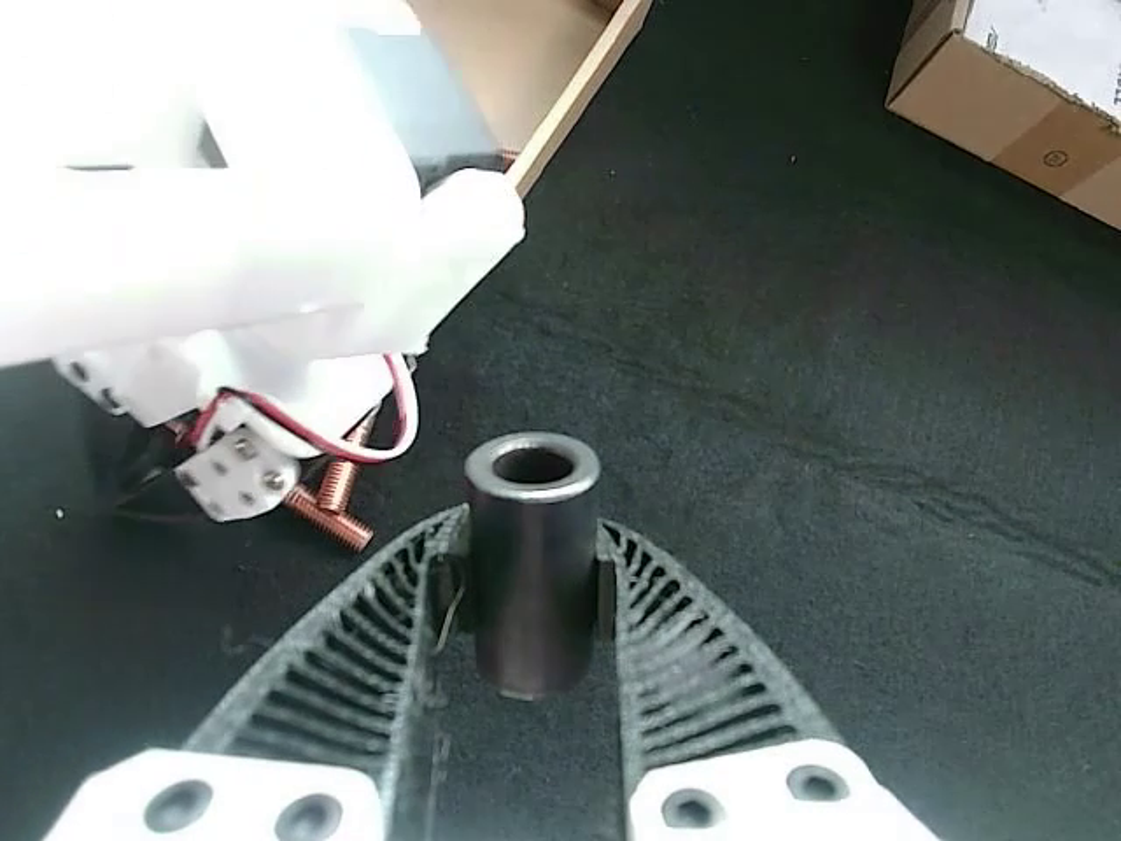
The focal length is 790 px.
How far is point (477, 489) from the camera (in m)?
0.117
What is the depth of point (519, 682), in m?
0.127
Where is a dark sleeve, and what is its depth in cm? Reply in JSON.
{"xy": [529, 508], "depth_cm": 11.3}
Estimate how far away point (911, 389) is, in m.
0.372
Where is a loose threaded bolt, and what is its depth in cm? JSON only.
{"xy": [335, 503], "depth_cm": 28.4}
